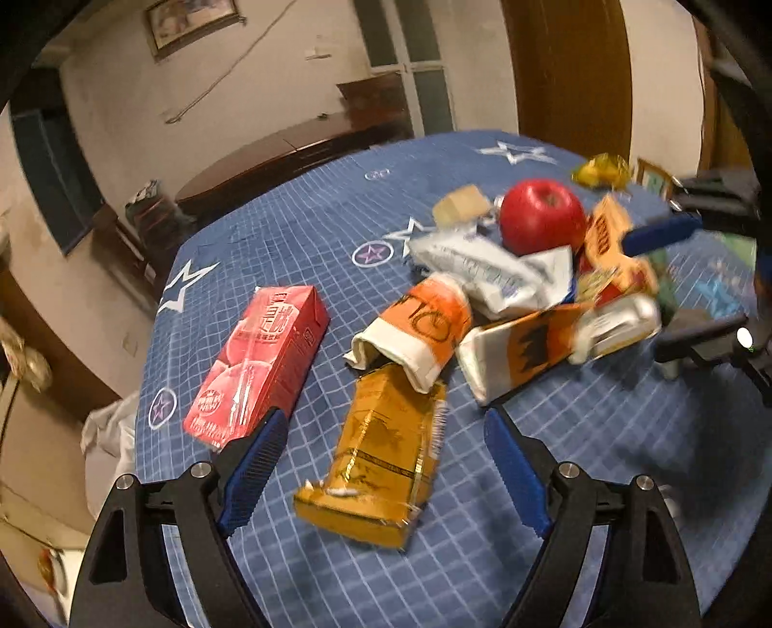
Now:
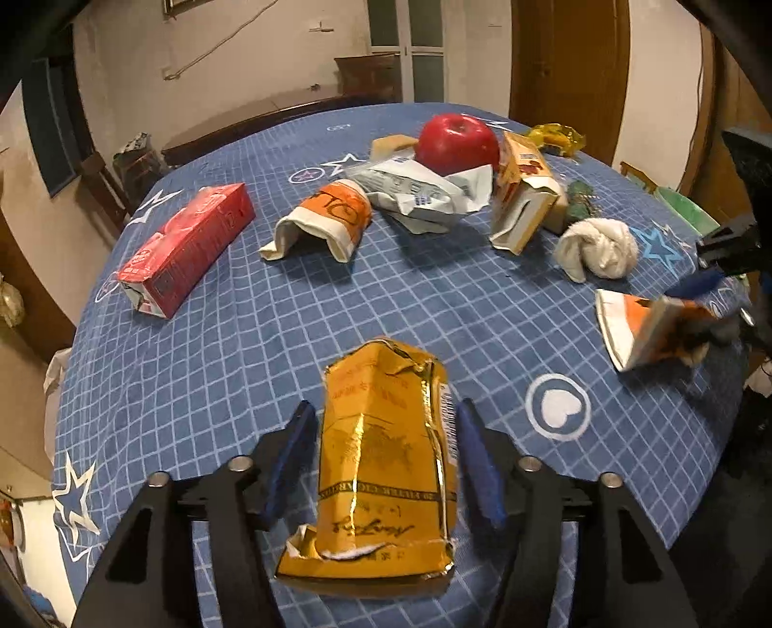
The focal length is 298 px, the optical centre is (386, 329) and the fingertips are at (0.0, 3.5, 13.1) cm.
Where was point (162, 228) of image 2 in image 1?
[223, 353]
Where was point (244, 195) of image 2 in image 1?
[317, 303]
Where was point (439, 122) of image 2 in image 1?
[525, 194]
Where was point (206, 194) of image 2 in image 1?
[266, 300]
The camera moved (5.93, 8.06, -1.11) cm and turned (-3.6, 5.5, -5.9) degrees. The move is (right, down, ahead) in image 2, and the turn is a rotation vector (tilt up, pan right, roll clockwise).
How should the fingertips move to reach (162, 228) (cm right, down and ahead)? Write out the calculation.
Match in image 1: (223, 353)
Lens distortion: too large to triangulate
Depth by eye ≈ 20.0 cm
Right of the camera ≈ -20.1 cm
Down from the camera ≈ -9.1 cm
Offset = (right, down, depth) - fingertips = (-20.1, -9.1, 20.0) - (0.0, 3.5, 13.1) = (-20.1, -12.6, 6.9) cm
Is that point where the fingertips would close? no
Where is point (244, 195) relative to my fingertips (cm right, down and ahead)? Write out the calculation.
Match in image 1: (317, 303)
Lens distortion: too large to triangulate
Depth by eye ≈ 23.3 cm
Right of the camera ≈ -13.2 cm
Down from the camera ≈ -12.4 cm
Offset = (right, down, depth) - fingertips = (-13.2, -12.4, 23.3) - (0.0, 3.5, 13.1) = (-13.2, -15.9, 10.2) cm
Is that point where the fingertips would close? no
